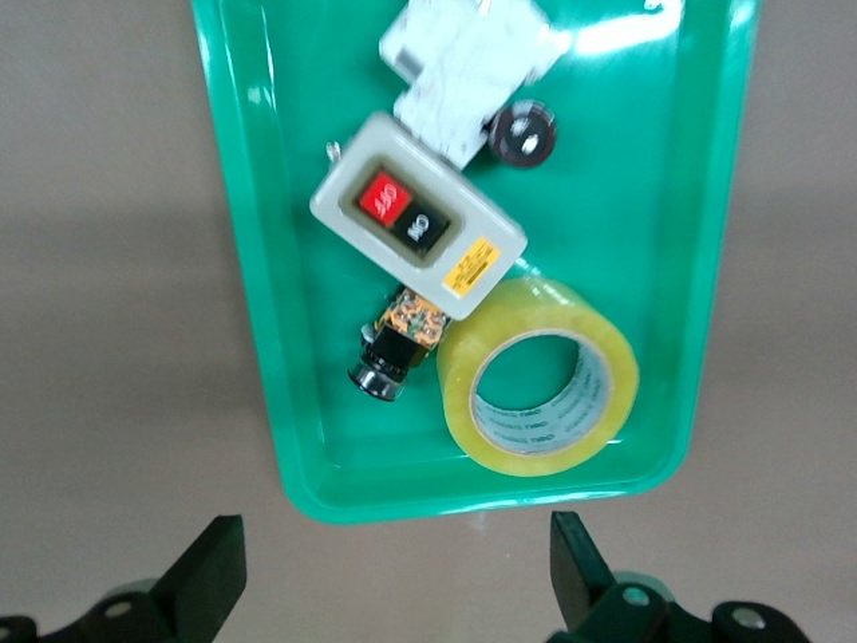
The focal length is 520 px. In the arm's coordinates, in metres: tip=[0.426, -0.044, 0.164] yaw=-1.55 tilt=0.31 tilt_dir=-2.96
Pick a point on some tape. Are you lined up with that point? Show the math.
Tape: at (540, 441)
Where the gripper would land: (399, 342)
Offset right in the picture: about 0.083 m
Offset up in the picture: about -0.068 m
Picture right, in the arm's axes = (cos(yaw), sin(yaw)) = (cos(-1.55), sin(-1.55)) = (0.021, -1.000)
Picture up, in the arm's axes = (-sin(yaw), cos(yaw)) = (1.000, 0.021)
Move = offset right * picture right + offset up * picture up = 0.083 * (0.021, -1.000) + (-0.068) * (1.000, 0.021) = (-0.066, -0.084) m
New position = tip + move = (0.426, -0.044) + (-0.066, -0.084) = (0.360, -0.128) m
Distance to move = sqrt((-0.066)^2 + (-0.084)^2) = 0.107 m
Lined up (within 0.02 m)? 0.107 >= 0.02, so no
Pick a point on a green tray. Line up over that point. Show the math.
Green tray: at (620, 215)
Where the gripper would land: (399, 342)
Offset right in the picture: about 0.131 m
Offset up in the picture: about 0.062 m
Picture right, in the arm's axes = (cos(yaw), sin(yaw)) = (cos(-1.55), sin(-1.55)) = (0.021, -1.000)
Picture up, in the arm's axes = (-sin(yaw), cos(yaw)) = (1.000, 0.021)
Move = offset right * picture right + offset up * picture up = 0.131 * (0.021, -1.000) + 0.062 * (1.000, 0.021) = (0.065, -0.130) m
New position = tip + move = (0.426, -0.044) + (0.065, -0.130) = (0.491, -0.174) m
Distance to move = sqrt(0.065^2 + (-0.130)^2) = 0.145 m
Lined up already (within 0.02 m)? 0.145 >= 0.02, so no
